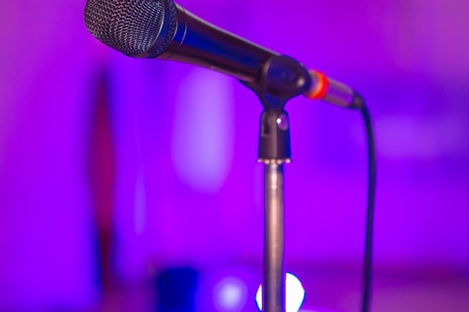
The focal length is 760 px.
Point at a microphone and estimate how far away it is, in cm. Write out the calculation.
Position in the image: (196, 41)
Opposite edges: (88, 2), (364, 104)
Size in pixels = √((364 − 88)² + (104 − 2)²) = 294 px
Real size ≈ 19.8 cm
Depth = focal length × real size ÷ size in pixels = 760 × 19.8 ÷ 294 = 51.2 cm
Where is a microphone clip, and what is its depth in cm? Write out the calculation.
Position in the image: (274, 102)
Opposite edges: (269, 162), (283, 55)
Size in pixels = √((283 − 269)² + (162 − 55)²) = 108 px
Real size ≈ 8.3 cm
Depth = focal length × real size ÷ size in pixels = 760 × 8.3 ÷ 108 = 58.4 cm
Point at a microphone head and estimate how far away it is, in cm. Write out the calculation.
Position in the image: (131, 18)
Opposite edges: (87, 2), (174, 33)
Size in pixels = √((174 − 87)² + (33 − 2)²) = 92 px
Real size ≈ 6.1 cm
Depth = focal length × real size ÷ size in pixels = 760 × 6.1 ÷ 92 = 50.4 cm
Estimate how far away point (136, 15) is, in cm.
49.2
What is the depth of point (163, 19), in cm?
49.8
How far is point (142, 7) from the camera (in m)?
0.495
